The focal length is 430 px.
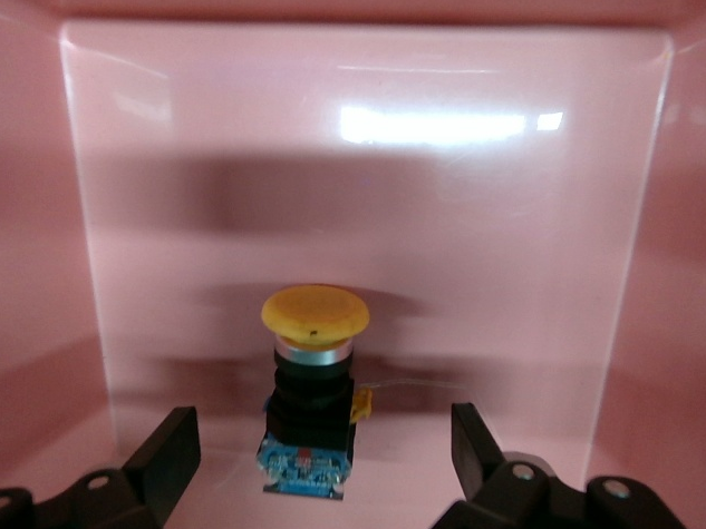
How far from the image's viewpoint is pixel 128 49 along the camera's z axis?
0.157m

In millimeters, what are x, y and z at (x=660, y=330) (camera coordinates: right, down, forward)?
(105, 23, 145)

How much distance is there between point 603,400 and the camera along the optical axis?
0.578 ft

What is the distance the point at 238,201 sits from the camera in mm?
170

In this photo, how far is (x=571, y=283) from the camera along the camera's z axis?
0.558ft

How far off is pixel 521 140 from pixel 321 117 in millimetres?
74

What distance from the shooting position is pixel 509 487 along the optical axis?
0.336 feet

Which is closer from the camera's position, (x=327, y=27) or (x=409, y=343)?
(x=327, y=27)

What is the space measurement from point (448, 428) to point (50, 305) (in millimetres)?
170

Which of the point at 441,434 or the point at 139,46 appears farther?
the point at 441,434

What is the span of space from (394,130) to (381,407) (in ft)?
0.380

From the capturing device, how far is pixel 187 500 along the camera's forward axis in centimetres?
20.8

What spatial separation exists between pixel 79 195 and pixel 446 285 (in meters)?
0.152

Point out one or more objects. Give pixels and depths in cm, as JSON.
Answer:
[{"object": "round orange cap", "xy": [316, 313], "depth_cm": 16.4}, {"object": "button", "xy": [310, 400], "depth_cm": 16.6}]

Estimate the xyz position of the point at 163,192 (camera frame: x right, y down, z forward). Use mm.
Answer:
(-75, -29, 170)

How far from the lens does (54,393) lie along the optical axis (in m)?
0.170

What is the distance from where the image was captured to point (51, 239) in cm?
16.5
